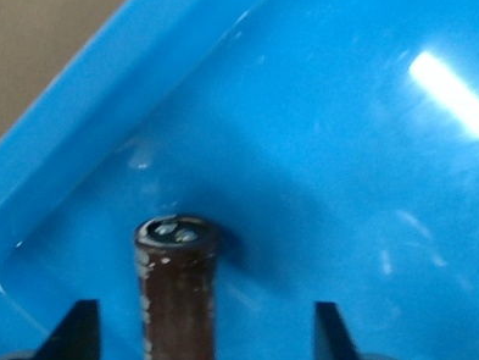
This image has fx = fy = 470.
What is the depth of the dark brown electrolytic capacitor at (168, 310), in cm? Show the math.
True size ≈ 2.3 cm
Edge pixels: (141, 310), (213, 310)
Size in pixels = 213 − 141 = 72 px
Depth = focal length × true size ÷ size in pixels = 470 × 2.3 ÷ 72 = 15.0 cm
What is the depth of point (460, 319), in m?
0.174
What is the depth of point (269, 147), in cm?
16.2
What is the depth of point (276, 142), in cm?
16.1
